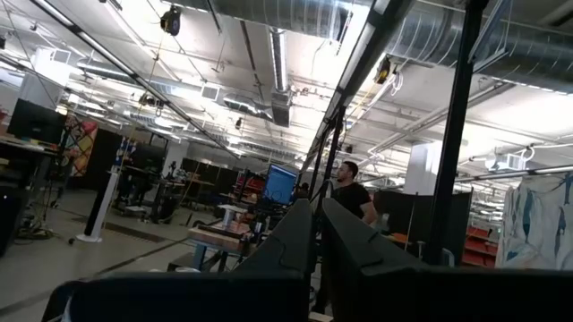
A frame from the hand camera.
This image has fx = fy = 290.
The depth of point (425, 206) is three hundred nineteen centimetres.
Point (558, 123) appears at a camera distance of three hundred thirty-four centimetres.
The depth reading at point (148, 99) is five hundred eleven centimetres.
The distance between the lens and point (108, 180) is three hundred forty-eight centimetres.
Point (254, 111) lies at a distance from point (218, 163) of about one hundred eighteen centimetres.
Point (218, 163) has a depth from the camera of five hundred thirty-six centimetres.
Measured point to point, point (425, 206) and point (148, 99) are four hundred seventy-two centimetres apart.
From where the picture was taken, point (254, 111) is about five hundred nine centimetres away.
